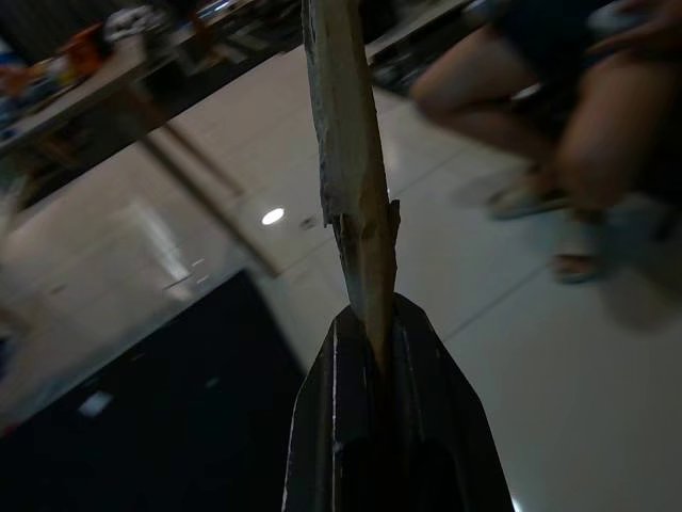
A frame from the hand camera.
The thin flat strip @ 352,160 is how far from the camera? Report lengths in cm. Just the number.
9.1
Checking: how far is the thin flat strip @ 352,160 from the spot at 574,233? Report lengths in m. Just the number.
1.061
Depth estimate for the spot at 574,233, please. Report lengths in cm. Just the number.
100.5
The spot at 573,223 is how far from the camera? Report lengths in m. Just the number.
1.024
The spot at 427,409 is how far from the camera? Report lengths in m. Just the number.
0.068
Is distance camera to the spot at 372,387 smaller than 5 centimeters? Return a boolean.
False
